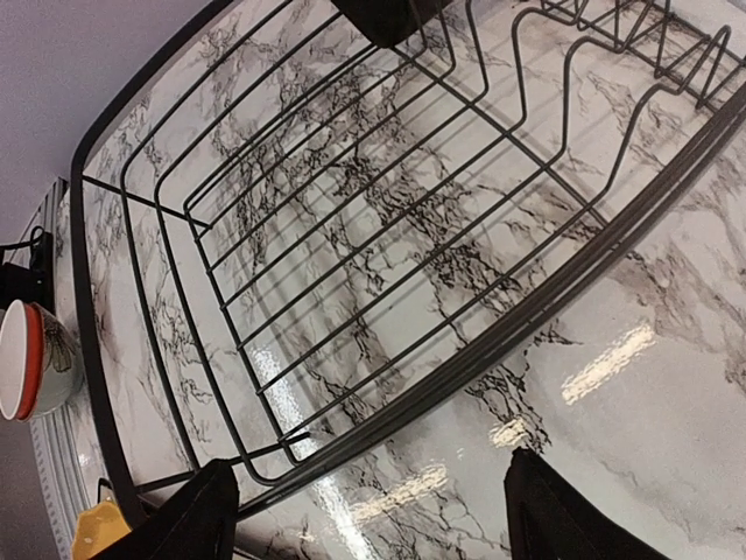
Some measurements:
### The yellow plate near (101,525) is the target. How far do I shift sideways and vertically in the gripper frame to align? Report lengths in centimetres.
20.5 to the left, 18.4 down

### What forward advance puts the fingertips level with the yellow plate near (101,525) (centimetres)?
5.4

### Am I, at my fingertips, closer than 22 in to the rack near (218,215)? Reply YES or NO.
YES

